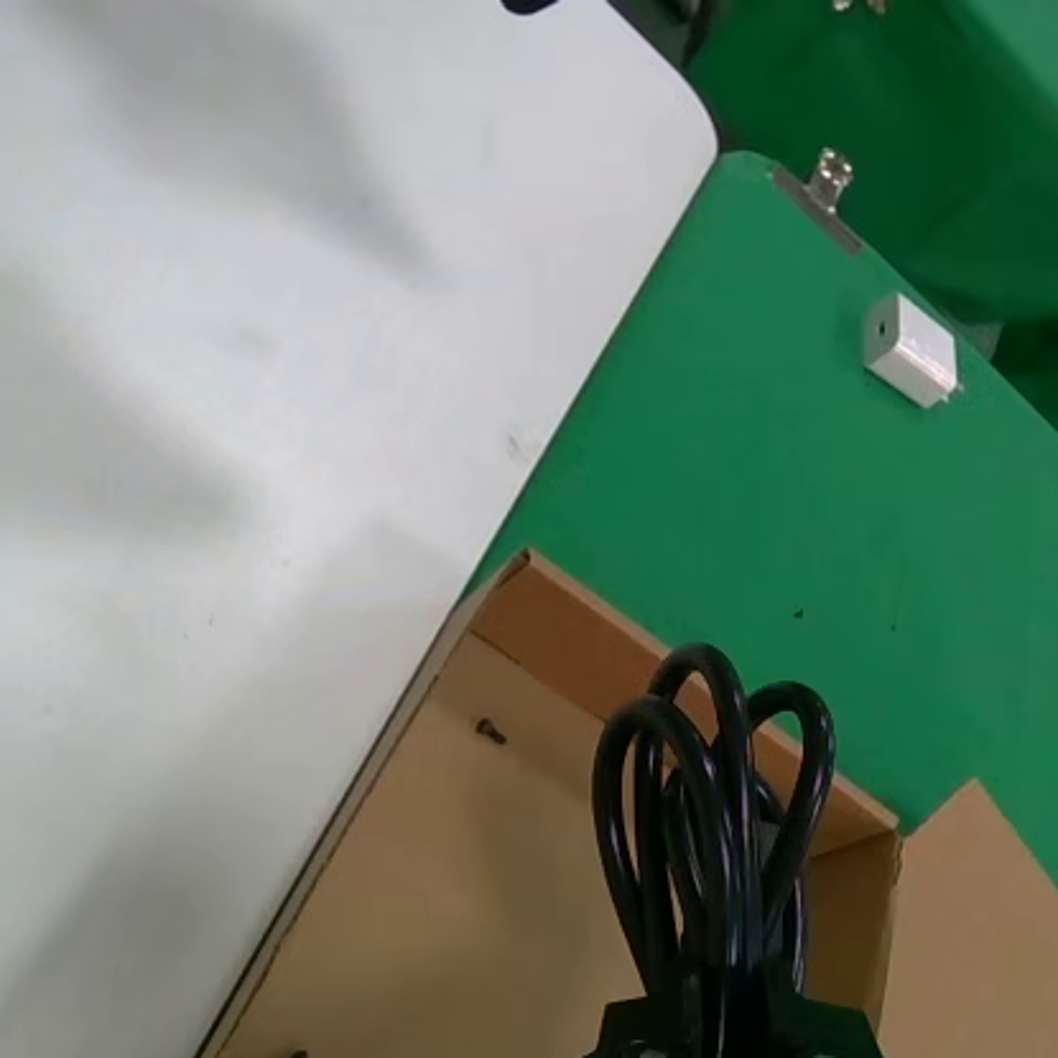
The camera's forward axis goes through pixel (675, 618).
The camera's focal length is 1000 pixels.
Q1. Please provide the camera-relative position of the white adapter as an (x, y, z) triple in inches, using the convention x right, y down, z forward.
A1. (5.4, -6.1, 22.4)

